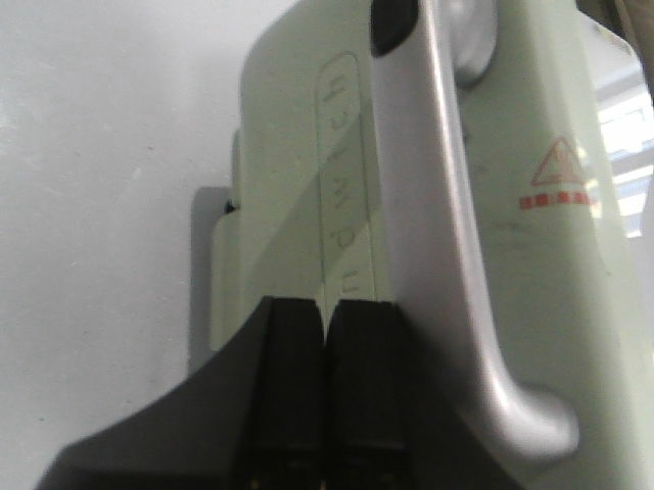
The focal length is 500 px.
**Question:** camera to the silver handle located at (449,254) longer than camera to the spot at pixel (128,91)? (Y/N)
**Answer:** N

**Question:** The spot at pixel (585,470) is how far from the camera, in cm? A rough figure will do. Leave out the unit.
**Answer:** 11

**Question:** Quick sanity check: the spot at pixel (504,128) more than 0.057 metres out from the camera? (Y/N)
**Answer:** Y

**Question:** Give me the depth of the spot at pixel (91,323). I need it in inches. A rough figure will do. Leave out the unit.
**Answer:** 11

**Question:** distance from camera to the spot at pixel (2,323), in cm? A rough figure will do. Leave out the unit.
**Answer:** 26

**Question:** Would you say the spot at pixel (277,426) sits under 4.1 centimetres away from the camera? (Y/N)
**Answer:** N

